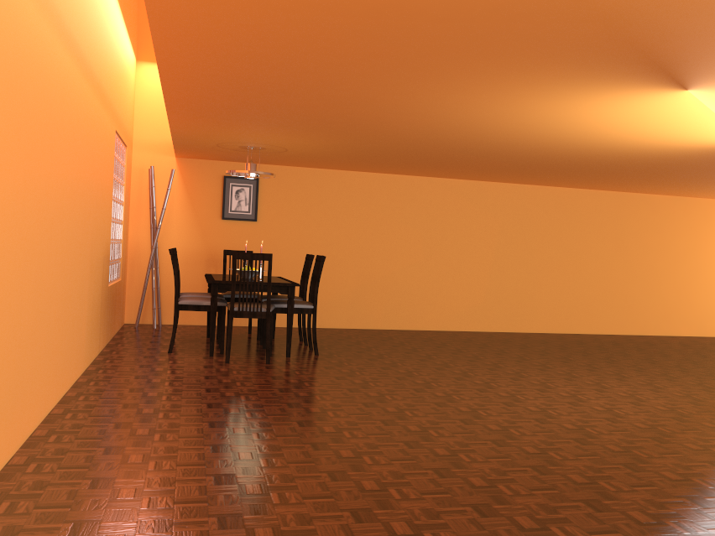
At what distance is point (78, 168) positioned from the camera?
164 inches

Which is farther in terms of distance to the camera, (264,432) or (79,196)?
(79,196)

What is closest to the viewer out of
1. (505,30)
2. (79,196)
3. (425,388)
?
(505,30)

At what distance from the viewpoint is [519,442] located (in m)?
3.43

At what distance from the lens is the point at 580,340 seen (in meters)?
8.03

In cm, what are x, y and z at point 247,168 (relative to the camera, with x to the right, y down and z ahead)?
(-95, -87, 651)

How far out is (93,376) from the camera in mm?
4650

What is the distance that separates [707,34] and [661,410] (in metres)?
2.40

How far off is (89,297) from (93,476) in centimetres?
238

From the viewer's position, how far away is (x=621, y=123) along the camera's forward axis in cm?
452

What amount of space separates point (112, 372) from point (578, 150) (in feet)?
12.3

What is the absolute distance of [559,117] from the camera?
442 cm

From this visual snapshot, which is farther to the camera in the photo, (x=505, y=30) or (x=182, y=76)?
(x=182, y=76)

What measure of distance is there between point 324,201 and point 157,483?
5.58 meters

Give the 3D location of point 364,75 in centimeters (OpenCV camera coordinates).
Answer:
(4, -95, 366)

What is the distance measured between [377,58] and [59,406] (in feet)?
7.60

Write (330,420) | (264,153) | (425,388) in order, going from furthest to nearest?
(264,153) > (425,388) > (330,420)

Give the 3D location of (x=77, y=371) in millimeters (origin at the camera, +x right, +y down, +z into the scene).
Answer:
(-1668, 615, 4515)

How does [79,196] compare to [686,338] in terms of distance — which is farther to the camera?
[686,338]

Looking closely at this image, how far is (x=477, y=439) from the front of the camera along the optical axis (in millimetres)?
3463

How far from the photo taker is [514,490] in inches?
107

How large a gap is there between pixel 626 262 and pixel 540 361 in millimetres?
3224

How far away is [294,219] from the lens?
796 cm
